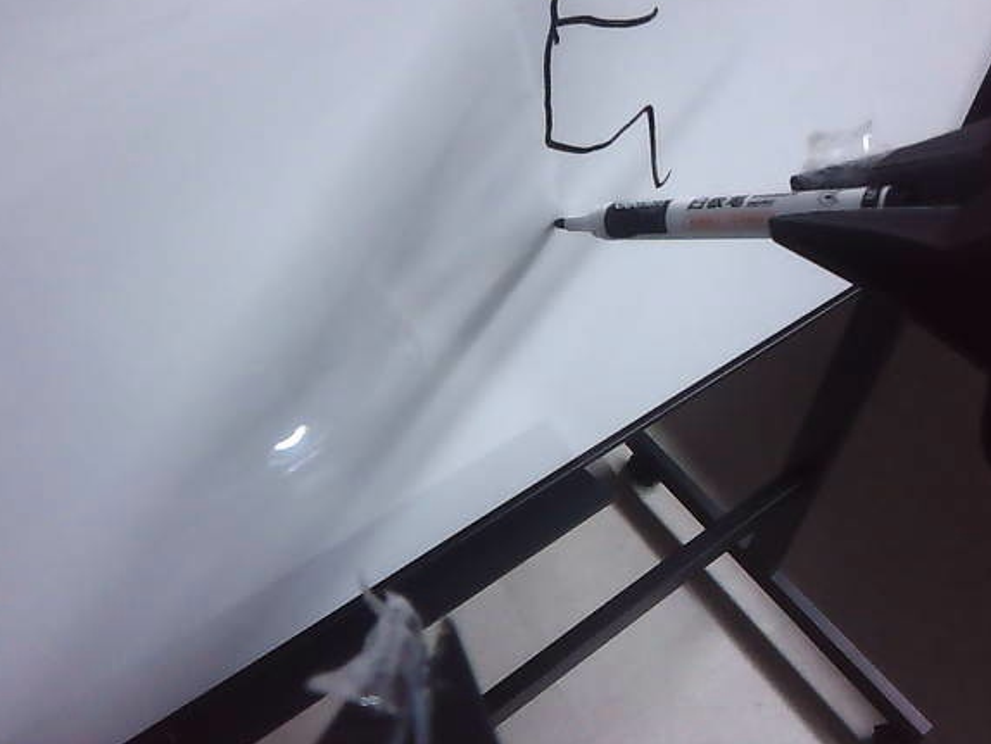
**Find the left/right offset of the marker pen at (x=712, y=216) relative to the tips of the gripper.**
8.1 cm to the right.

